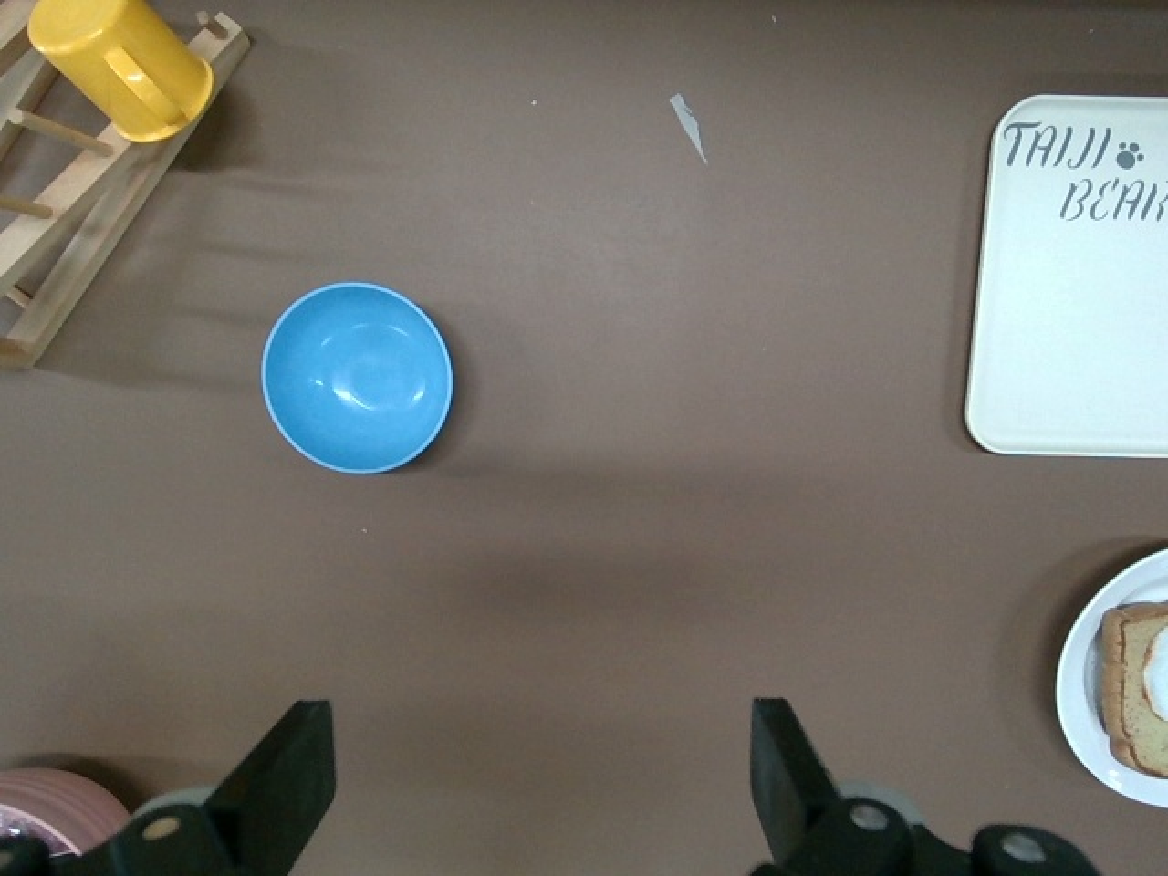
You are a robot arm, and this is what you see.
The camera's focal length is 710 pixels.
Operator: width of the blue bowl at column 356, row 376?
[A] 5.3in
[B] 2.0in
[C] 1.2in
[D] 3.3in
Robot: A
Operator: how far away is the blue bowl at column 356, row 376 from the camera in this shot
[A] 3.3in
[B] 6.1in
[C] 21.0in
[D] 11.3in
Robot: C
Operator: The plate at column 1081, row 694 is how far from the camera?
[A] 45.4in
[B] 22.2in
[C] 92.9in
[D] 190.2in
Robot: B
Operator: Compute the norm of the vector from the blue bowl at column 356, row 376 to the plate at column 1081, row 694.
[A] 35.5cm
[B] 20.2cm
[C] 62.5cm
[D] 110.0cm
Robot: C
